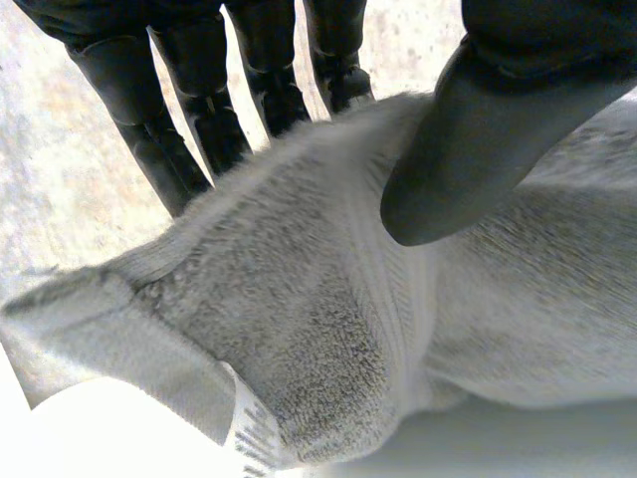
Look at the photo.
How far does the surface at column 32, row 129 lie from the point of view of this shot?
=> about 54.1 cm
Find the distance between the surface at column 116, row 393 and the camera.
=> about 55.7 cm
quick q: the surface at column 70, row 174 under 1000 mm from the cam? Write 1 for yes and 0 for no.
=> 1
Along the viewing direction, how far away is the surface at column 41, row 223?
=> about 56.3 cm
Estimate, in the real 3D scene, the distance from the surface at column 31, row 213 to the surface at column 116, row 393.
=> about 28.7 cm
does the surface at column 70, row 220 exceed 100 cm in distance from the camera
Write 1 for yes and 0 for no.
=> 0
